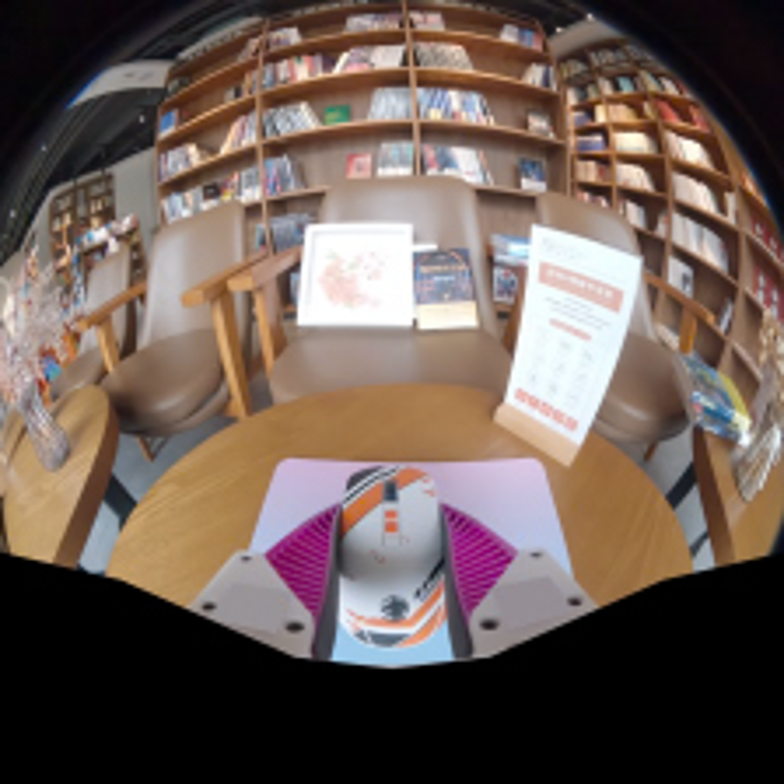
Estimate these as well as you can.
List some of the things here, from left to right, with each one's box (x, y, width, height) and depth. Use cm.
1. brown leather chair: [84, 203, 168, 235], 63.6 cm
2. brown leather chair: [231, 175, 280, 227], 76.9 cm
3. pink blue mouse pad: [248, 458, 322, 207], 12.8 cm
4. white framed picture: [298, 224, 115, 102], 75.0 cm
5. dark blue book: [413, 248, 67, 81], 73.2 cm
6. white menu sign: [497, 228, 143, 238], 21.3 cm
7. dark blue book: [518, 158, 28, 34], 129.0 cm
8. brown leather chair: [536, 192, 178, 252], 47.6 cm

